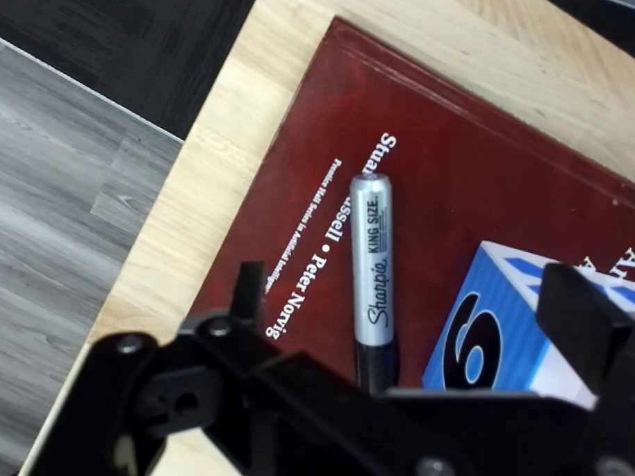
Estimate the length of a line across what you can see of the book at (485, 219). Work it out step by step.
Real size ≈ 15.5 cm
Endpoints: (399, 376), (536, 129)
Size in the image = √((536 - 399)² + (376 - 129)²) = 282 px
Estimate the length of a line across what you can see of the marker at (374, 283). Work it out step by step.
Real size ≈ 2.0 cm
Endpoints: (354, 284), (392, 283)
Size in the image = √((392 - 354)² + (284 - 283)²) = 38 px
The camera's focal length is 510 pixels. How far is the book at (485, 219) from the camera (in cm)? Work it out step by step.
Distance from the camera = focal length · real size / size in the image = 510 · 15.5 / 282 = 28.0 cm
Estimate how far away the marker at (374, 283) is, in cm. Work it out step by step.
Distance from the camera = focal length · real size / size in the image = 510 · 2.0 / 38 = 26.8 cm
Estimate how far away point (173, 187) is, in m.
0.307
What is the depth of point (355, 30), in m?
0.241
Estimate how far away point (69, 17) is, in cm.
108.6
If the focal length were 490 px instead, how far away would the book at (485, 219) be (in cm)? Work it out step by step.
Distance from the camera = focal length · real size / size in the image = 490 · 15.5 / 282 = 26.9 cm
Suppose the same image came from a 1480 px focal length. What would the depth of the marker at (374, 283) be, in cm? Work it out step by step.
Distance from the camera = focal length · real size / size in the image = 1480 · 2.0 / 38 = 77.9 cm
